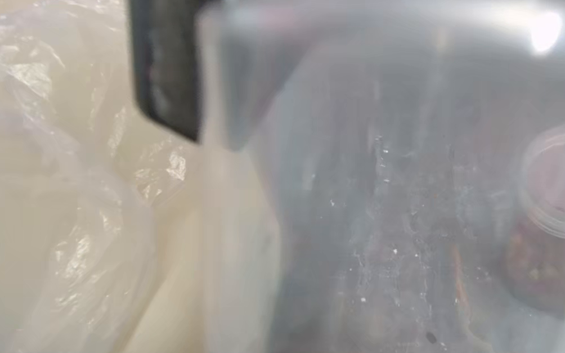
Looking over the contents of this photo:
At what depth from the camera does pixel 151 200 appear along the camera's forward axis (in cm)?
16.0

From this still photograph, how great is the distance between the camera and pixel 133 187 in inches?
6.11

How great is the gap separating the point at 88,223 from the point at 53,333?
0.04 m

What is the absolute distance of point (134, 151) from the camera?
0.16m

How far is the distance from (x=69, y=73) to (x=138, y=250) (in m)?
0.06

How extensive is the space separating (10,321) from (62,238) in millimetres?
29

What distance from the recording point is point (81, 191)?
5.58 inches

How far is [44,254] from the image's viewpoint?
13.7 cm

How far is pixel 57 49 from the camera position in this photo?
0.477ft

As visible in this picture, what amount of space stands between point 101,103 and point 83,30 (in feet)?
0.09

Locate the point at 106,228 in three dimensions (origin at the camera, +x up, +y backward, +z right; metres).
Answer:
(-0.019, -0.149, -0.063)

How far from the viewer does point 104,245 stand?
14.9 centimetres

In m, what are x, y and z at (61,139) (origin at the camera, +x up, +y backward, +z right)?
(0.011, -0.137, -0.071)

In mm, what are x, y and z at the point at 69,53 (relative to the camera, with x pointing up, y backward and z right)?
(39, -147, -72)

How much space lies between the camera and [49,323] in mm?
143

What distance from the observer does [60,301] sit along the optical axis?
14.4 cm
